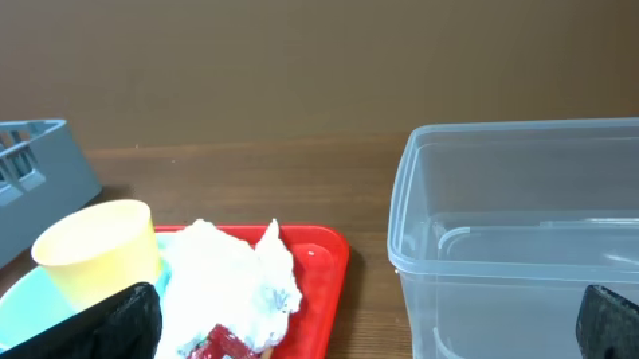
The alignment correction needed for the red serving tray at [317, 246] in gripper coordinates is 51 mm left and 186 mm down.
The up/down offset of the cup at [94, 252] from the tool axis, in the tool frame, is 123 mm down.
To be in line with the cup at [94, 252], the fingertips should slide 194 mm left.
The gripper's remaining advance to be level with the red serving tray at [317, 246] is 261 mm.
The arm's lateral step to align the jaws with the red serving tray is 51 mm left.
